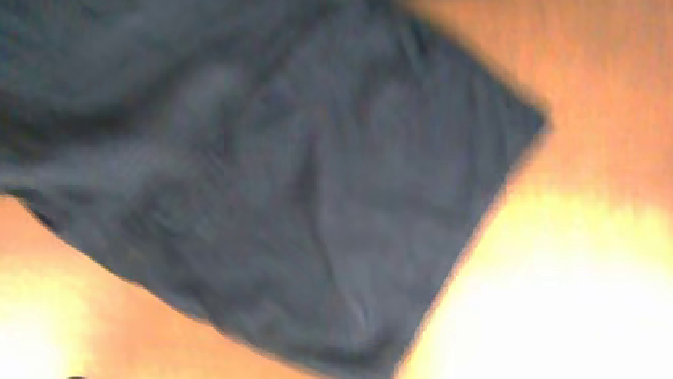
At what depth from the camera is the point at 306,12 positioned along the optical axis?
0.40 metres

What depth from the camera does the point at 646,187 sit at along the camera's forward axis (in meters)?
0.40

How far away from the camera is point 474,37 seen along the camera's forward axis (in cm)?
39.8

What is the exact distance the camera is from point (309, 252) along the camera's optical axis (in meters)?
0.41

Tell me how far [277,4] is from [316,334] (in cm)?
25.9

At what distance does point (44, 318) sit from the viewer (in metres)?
0.43

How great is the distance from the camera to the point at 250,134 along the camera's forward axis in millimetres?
410

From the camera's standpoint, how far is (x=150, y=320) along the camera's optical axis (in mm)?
422

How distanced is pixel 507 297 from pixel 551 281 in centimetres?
3.5

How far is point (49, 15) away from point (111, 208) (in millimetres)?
162

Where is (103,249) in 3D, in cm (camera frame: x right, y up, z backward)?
(-18.9, -4.8, -41.6)

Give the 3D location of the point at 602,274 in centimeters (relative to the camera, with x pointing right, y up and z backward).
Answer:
(20.3, -6.5, -40.0)

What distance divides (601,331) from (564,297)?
0.04 meters

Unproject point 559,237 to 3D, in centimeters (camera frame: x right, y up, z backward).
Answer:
(17.0, -3.7, -40.1)

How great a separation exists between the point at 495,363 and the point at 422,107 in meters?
0.21

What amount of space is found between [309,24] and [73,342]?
0.33 metres

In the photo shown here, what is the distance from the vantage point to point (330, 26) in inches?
15.89

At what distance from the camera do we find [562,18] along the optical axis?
1.293 ft
